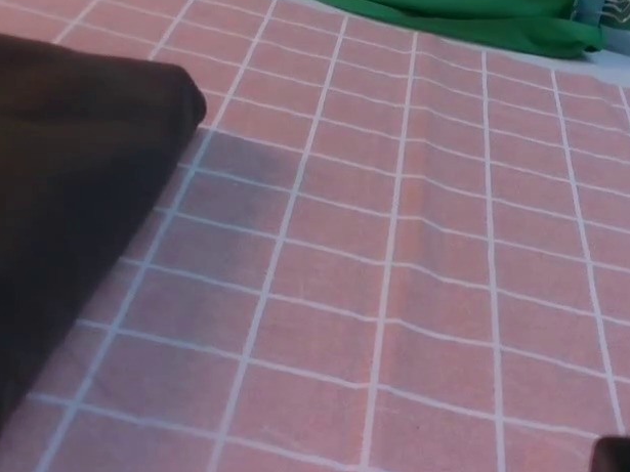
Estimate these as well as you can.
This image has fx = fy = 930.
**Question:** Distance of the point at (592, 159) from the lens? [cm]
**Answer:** 52.0 centimeters

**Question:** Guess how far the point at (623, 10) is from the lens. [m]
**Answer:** 0.649 meters

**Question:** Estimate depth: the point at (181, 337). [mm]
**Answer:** 342 millimeters

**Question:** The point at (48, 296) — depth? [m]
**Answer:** 0.295 meters

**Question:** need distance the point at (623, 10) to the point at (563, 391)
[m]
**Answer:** 0.385 meters

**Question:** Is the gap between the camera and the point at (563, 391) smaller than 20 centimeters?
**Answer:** nope

